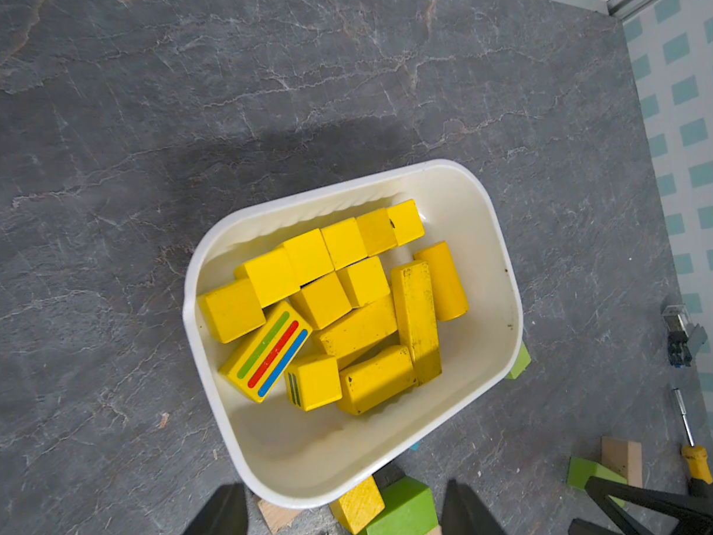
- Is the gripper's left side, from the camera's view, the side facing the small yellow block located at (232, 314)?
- yes
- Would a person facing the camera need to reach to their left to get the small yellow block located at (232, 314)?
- no
